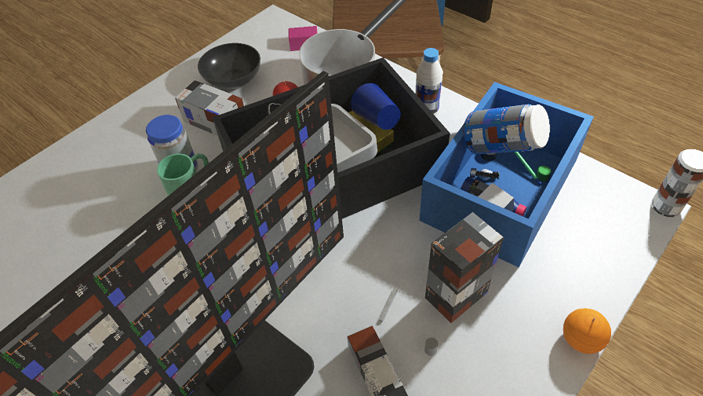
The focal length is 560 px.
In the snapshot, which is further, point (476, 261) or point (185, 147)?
point (185, 147)

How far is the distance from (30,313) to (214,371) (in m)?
0.35

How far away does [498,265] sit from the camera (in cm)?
99.8

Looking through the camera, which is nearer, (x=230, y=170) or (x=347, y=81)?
(x=230, y=170)

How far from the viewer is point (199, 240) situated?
0.62 metres

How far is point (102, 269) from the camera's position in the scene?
1.718ft

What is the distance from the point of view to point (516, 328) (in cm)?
92.0

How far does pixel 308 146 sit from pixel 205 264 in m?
0.19

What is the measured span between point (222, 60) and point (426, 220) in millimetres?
677

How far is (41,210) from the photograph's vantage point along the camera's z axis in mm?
1124

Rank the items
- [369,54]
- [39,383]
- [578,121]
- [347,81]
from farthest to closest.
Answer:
[369,54] > [347,81] > [578,121] > [39,383]

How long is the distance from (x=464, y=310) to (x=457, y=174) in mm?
298

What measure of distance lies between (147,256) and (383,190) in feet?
1.90

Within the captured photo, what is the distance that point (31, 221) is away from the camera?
1.11 metres

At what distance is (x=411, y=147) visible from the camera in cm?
102.3

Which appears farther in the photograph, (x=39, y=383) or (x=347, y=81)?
(x=347, y=81)

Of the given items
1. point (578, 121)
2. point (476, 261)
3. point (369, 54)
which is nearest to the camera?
point (476, 261)

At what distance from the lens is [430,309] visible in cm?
95.0

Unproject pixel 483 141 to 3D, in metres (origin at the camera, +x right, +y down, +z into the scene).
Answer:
(0.236, -0.102, 1.003)

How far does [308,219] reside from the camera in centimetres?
80.5

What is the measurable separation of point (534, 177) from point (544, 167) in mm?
27

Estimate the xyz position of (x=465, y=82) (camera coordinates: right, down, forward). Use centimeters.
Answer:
(55.5, -55.9, 272.8)

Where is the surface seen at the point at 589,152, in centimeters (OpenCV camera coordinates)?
(102.3, -19.7, 240.9)
